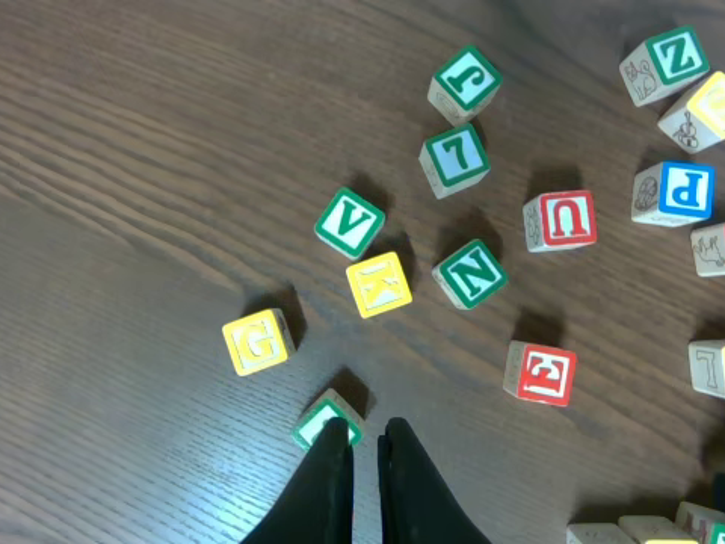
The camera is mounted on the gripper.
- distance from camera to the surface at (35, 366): 12 in
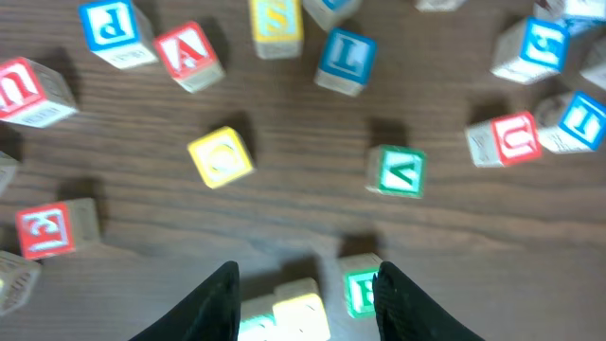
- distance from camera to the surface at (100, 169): 8 in
